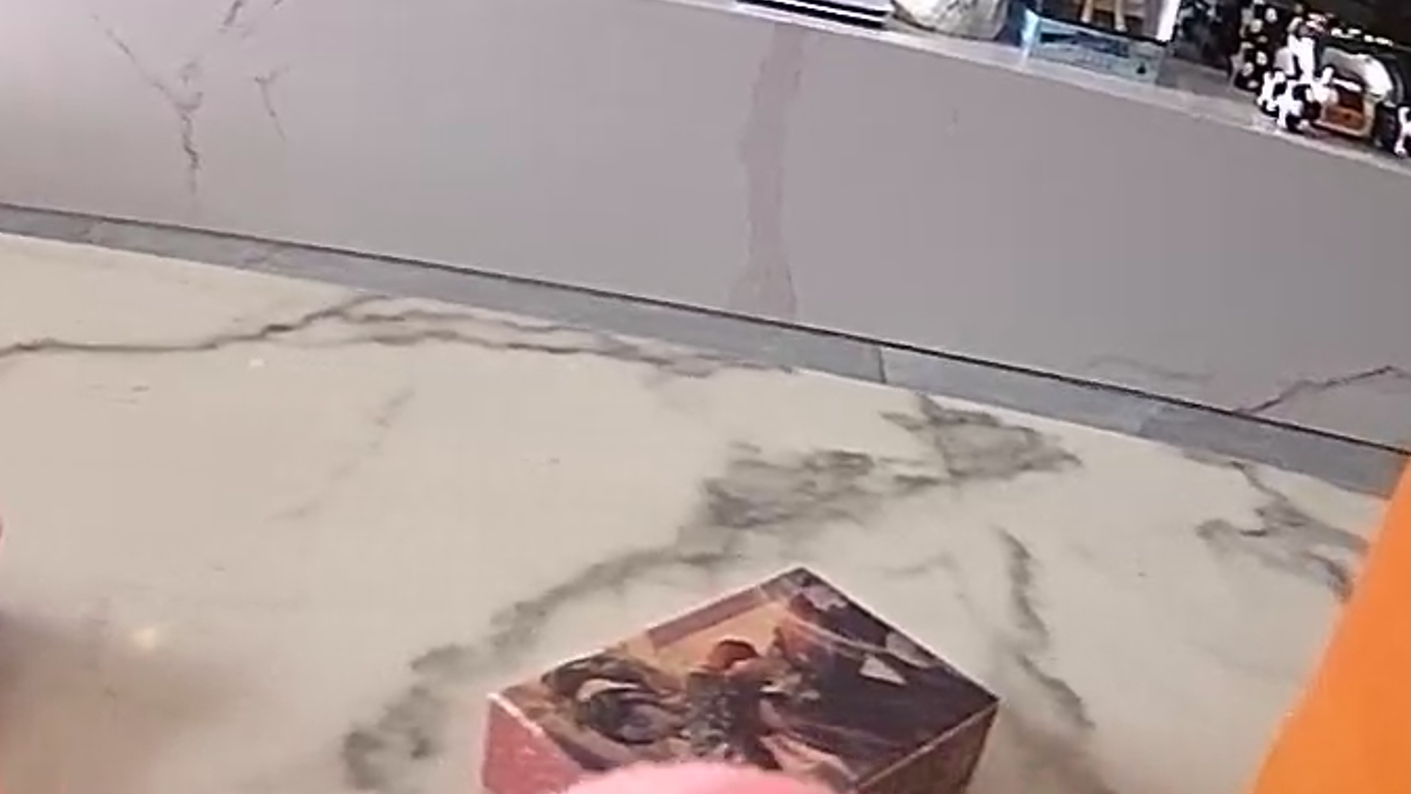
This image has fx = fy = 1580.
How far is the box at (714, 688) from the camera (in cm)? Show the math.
Actual span: about 9.2 cm
Edges: (524, 682), (993, 699)
Span in the image = sqrt((993 - 524)^2 + (699 - 682)^2) = 469 px
Distance from the camera = focal length * actual span / span in the image = 1580 * 9.2 / 469 = 31.0 cm
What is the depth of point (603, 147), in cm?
142.5
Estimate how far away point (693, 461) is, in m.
0.41
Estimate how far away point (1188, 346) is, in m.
1.50
